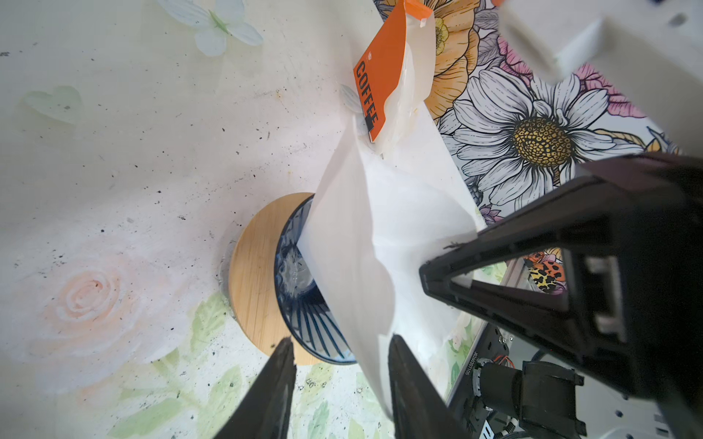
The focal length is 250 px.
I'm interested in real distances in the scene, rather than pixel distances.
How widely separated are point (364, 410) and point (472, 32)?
616mm

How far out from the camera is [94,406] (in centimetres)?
18.9

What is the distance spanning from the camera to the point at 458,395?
385 millimetres

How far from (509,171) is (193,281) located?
605 mm

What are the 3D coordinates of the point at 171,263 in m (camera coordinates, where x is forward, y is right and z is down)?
(0.233, -0.162, 0.047)

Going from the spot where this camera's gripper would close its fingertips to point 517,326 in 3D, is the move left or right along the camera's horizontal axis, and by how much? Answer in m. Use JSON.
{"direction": "right", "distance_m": 0.075}

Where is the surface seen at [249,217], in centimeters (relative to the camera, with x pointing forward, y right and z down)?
(28.0, -10.5, 0.7)

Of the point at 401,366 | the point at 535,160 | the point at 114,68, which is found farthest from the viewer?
the point at 535,160

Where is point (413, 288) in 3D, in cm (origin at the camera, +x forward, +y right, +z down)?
(12.7, 3.6, 3.7)

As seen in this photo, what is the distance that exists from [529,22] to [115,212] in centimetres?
30.2

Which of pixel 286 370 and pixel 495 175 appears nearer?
pixel 286 370

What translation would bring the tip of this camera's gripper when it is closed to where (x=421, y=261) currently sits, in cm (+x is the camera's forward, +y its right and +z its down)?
(3.2, 4.1, -2.7)

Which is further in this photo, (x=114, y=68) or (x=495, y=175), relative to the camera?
(x=495, y=175)

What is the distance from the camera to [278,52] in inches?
13.69

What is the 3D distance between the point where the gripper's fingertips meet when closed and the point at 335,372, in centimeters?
23.9

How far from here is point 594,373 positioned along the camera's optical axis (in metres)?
0.087

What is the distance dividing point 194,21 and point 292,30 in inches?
5.20

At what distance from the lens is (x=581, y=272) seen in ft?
0.291

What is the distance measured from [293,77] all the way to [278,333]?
317 millimetres

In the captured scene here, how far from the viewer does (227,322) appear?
247mm

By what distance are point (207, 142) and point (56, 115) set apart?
0.377 feet

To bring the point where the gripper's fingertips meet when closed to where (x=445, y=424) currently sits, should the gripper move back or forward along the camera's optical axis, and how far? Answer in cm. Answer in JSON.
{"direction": "back", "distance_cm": 3.6}

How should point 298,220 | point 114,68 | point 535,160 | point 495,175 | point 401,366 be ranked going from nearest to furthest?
point 401,366 → point 298,220 → point 114,68 → point 535,160 → point 495,175

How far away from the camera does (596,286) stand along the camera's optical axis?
8.7 centimetres

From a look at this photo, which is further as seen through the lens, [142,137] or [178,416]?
[142,137]

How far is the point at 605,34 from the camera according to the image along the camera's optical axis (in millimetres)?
70

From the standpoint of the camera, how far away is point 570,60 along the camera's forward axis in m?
0.075
